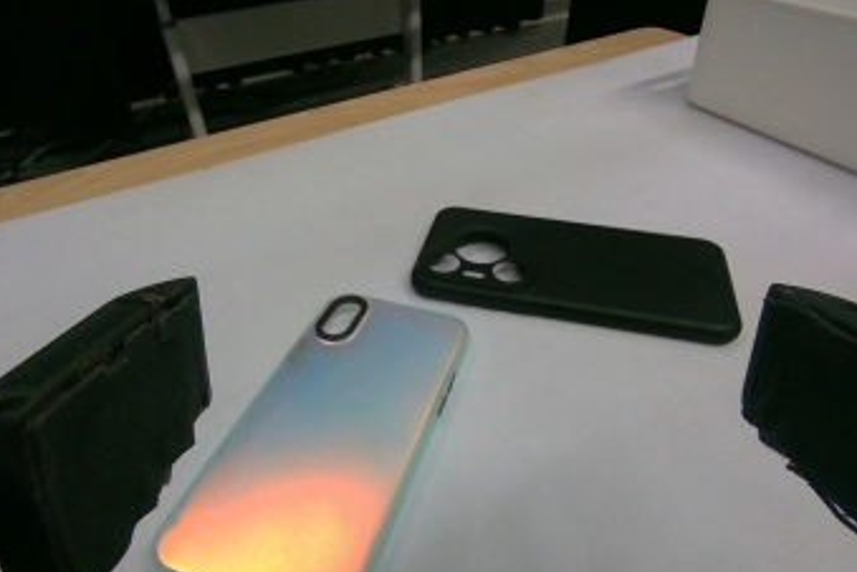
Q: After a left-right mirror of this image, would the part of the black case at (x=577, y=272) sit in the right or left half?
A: left
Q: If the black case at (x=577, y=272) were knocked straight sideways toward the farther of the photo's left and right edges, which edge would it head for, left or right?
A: left
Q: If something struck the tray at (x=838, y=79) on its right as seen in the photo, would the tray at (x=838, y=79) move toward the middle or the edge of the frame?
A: the middle
